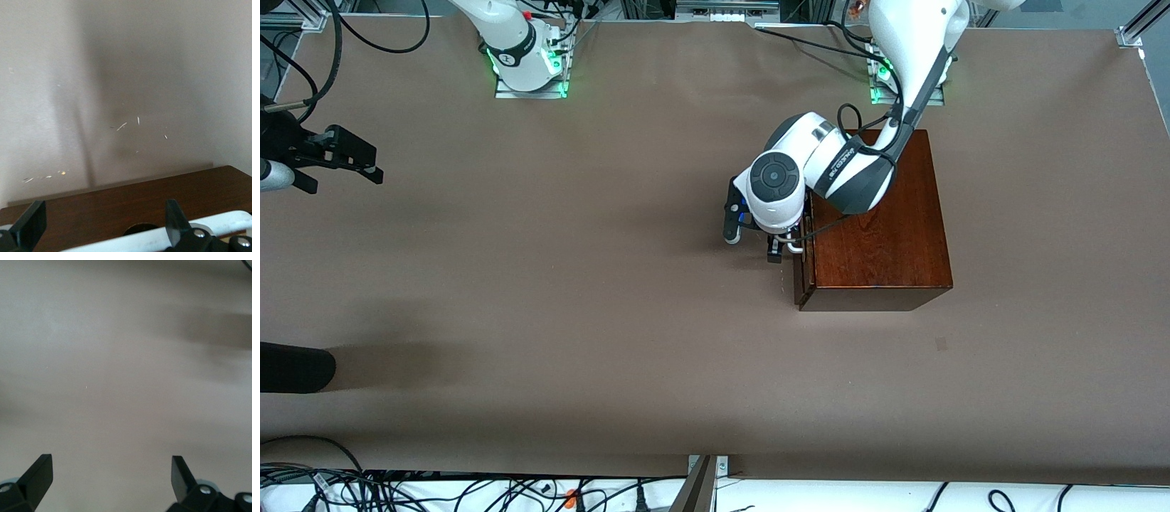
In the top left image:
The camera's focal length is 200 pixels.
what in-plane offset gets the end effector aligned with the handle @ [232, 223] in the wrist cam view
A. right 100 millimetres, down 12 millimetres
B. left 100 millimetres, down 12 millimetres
A
